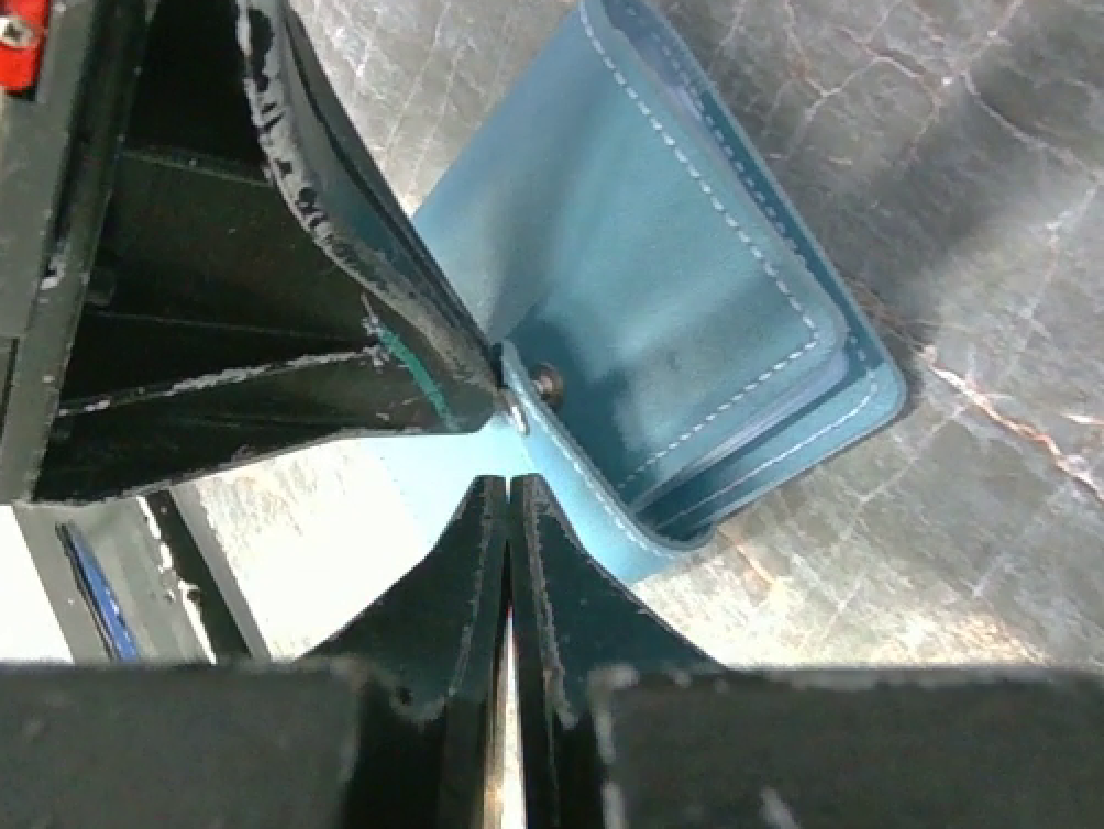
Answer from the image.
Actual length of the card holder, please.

0.078 m

